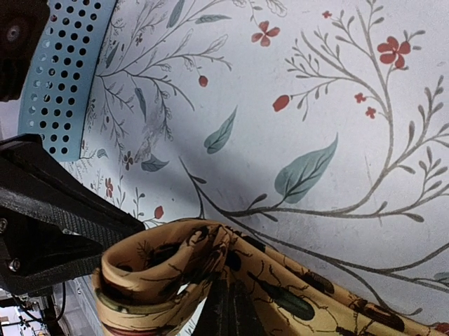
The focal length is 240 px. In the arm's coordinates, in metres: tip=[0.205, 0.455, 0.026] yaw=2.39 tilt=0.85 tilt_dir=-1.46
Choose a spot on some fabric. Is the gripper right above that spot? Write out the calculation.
Fabric: at (144, 272)
Spot straight below the gripper: (228, 288)
Error right in the image ≈ -0.005 m
Error up in the image ≈ 0.017 m
Image right, in the arm's axes = (cos(yaw), sin(yaw)) = (cos(2.39), sin(2.39)) = (-0.731, 0.683)
Image up, in the arm's axes = (-sin(yaw), cos(yaw)) = (-0.683, -0.731)
Move = error right × image right + error up × image up = -0.005 × (-0.731, 0.683) + 0.017 × (-0.683, -0.731) = (-0.008, -0.016) m
Target = tip + move = (0.205, 0.455) + (-0.008, -0.016) = (0.197, 0.439) m
Distance to move = √((-0.008)² + (-0.016)²) = 0.018 m
Lined up (within 0.02 m)? 0.018 < 0.02, so yes
